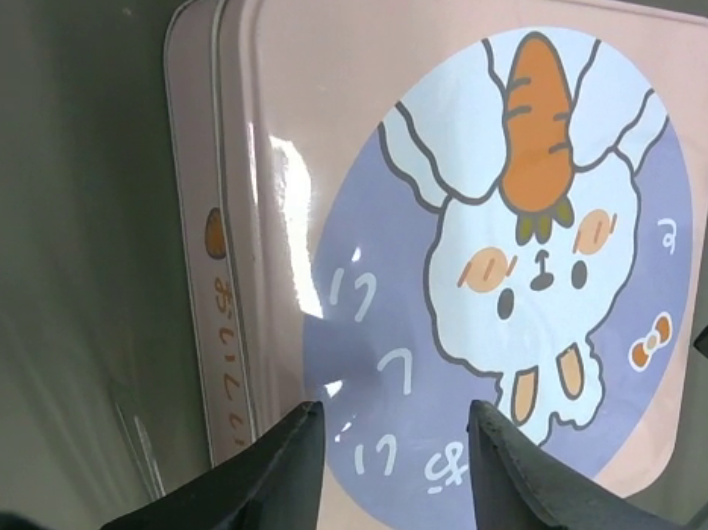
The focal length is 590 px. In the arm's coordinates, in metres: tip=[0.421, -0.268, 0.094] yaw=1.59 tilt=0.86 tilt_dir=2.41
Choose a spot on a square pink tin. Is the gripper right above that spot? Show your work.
Square pink tin: pixel (446, 173)
Spot straight below the gripper: (361, 399)
Gap right in the picture ≈ 0.025 m
Gap up in the picture ≈ 0.059 m
Picture right, in the arm's axes = (cos(yaw), sin(yaw)) = (cos(1.59), sin(1.59)) = (-0.019, 1.000)
Picture up, in the arm's axes = (-sin(yaw), cos(yaw)) = (-1.000, -0.019)
Move = gap right × picture right + gap up × picture up = 0.025 × (-0.019, 1.000) + 0.059 × (-1.000, -0.019) = (-0.059, 0.024) m
Goal = tip + move = (0.421, -0.268) + (-0.059, 0.024) = (0.362, -0.244) m
Distance to move = √((-0.059)² + 0.024²) = 0.064 m
Lined up (within 0.02 m)? 0.064 ≥ 0.02, so no
